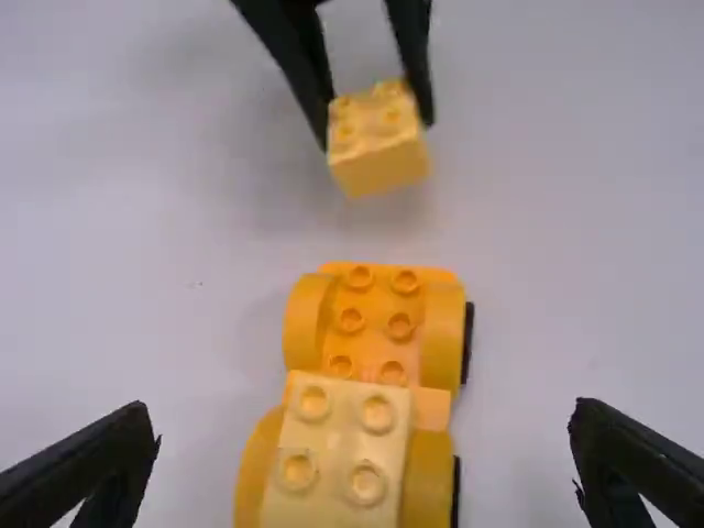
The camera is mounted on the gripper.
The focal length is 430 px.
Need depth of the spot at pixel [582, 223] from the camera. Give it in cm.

17.5

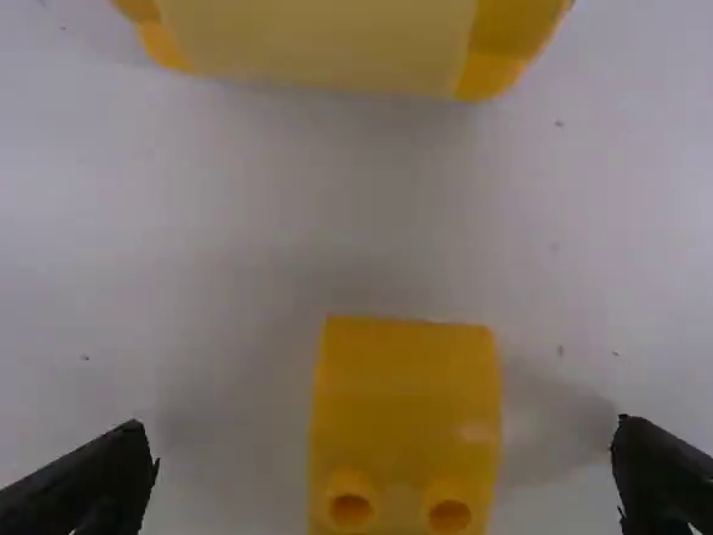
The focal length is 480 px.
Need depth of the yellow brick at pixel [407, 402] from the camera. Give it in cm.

7.3

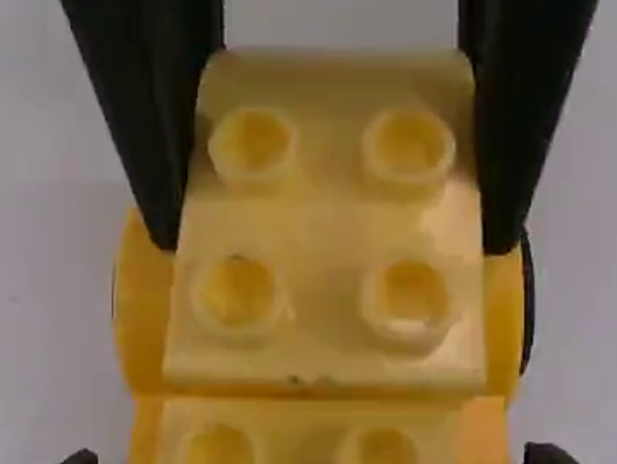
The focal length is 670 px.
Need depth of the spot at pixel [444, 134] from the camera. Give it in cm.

7.3

